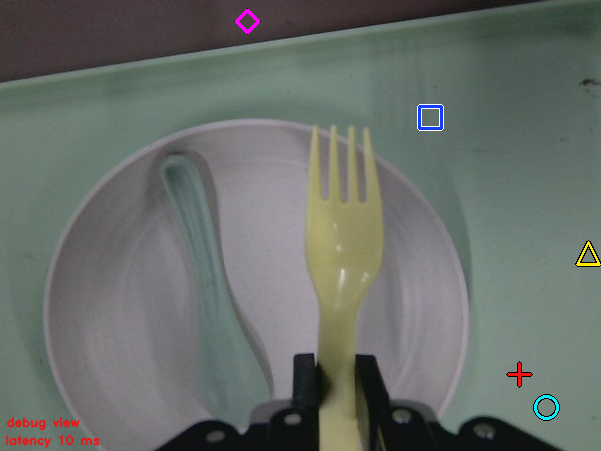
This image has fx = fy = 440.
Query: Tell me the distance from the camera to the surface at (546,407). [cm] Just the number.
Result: 24.1
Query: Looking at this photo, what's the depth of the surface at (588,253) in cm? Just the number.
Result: 22.4
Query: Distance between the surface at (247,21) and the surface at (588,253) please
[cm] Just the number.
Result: 20.6
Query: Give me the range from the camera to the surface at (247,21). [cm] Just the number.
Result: 20.1
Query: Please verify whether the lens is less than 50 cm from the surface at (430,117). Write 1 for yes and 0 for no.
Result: 1
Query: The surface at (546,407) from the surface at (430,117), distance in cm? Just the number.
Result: 17.2
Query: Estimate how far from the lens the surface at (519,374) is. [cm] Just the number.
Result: 23.7
